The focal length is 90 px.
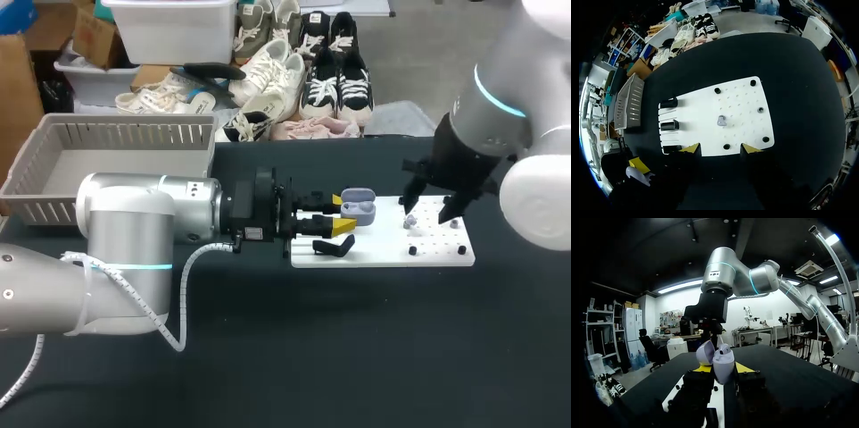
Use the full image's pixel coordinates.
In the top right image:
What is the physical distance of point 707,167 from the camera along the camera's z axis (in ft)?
0.622

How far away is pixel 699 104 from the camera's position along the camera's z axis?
21.2cm

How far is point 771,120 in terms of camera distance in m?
0.175

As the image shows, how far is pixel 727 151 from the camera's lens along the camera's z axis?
0.179m

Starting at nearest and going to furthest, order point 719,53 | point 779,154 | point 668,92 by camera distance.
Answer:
point 779,154, point 719,53, point 668,92

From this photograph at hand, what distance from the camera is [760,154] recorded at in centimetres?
7.7

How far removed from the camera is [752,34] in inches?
8.95

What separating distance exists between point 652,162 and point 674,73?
33.5cm

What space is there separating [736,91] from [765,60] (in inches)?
4.92

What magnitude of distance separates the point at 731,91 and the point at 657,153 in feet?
1.006

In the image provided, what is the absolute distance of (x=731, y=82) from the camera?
0.666ft

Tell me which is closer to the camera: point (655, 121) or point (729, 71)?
point (729, 71)

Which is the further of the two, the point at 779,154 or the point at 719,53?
the point at 719,53

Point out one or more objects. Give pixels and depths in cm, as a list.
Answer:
- board (706,113): 20.4 cm
- small grey earbud (721,120): 16.3 cm

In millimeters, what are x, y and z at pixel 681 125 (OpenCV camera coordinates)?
(-99, 40, 214)

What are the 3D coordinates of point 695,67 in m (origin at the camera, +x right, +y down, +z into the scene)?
(-0.077, -0.126, 0.248)

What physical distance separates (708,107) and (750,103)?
92 millimetres

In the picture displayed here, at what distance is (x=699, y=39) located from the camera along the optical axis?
0.554 meters
